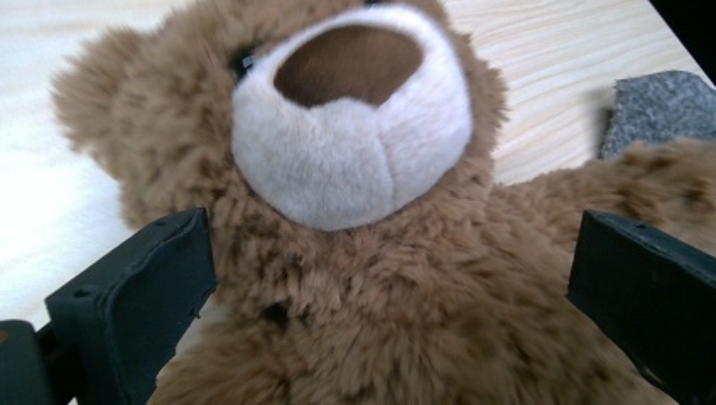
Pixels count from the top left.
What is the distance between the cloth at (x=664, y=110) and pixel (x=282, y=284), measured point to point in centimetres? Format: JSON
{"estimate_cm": 28.5}
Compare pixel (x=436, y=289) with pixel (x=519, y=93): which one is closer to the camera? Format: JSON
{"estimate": "pixel (x=436, y=289)"}
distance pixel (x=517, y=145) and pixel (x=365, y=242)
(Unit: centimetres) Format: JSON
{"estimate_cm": 18.0}
